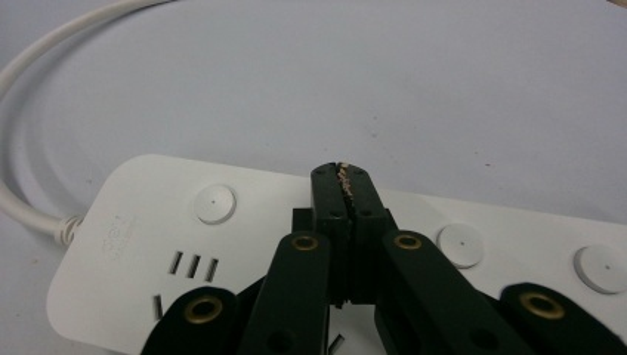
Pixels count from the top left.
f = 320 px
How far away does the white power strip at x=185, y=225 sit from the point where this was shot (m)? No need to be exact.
0.11m from the camera.
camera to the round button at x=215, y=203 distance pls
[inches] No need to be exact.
It's about 4in away.
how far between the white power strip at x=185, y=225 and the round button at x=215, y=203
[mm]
About 12mm.
